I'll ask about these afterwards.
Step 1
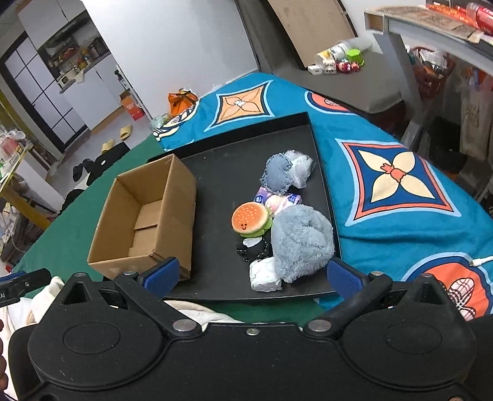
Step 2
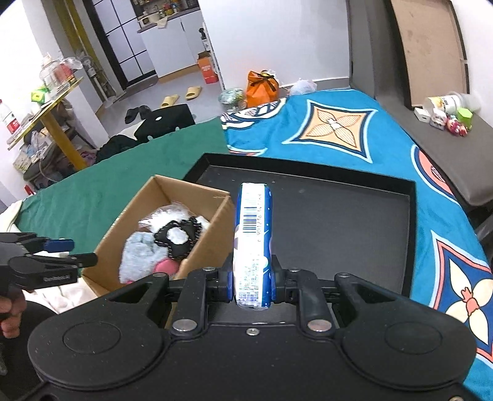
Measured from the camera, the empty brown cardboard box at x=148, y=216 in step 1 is 0.45m away.
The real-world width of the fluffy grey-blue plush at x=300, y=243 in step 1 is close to 0.08m.
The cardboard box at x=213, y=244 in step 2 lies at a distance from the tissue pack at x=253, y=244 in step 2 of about 0.16m.
